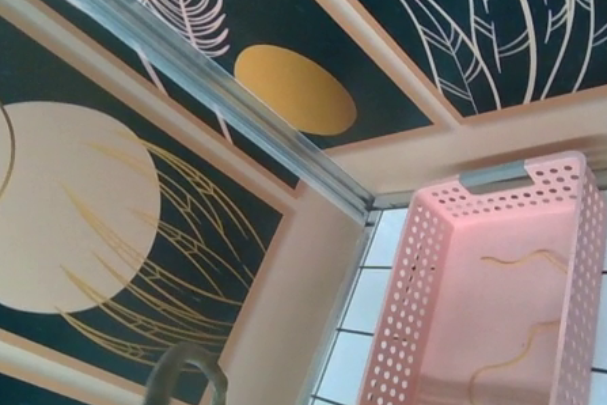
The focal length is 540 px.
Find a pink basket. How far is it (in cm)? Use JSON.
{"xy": [484, 349], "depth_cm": 58.2}
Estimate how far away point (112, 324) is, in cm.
66.8
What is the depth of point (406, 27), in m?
0.532
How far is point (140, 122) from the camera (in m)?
0.695
